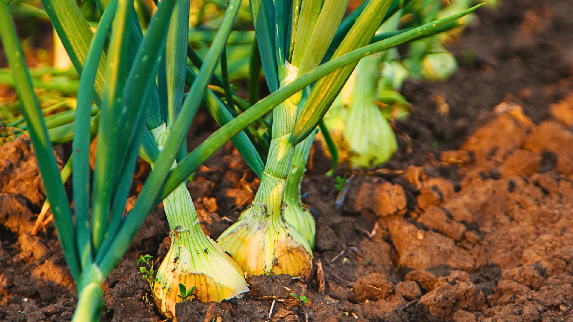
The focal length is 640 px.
<question>Verify: the tall green leaf at column 283, row 95 has smaller depth from the camera than the onion neck at column 277, row 158. Reply YES or NO.</question>
<answer>YES</answer>
<question>From this vantage point, how far off is the spot at column 19, row 230 in inches?</question>
<answer>24.8 inches</answer>
<question>Give me the direct distance from the tall green leaf at column 283, row 95 to the onion neck at column 277, row 158. I need it in inches.</question>
<answer>4.6 inches</answer>
<question>quick q: the spot at column 282, row 56 under 10 inches from the cam? Reply YES or NO.</question>
<answer>NO</answer>
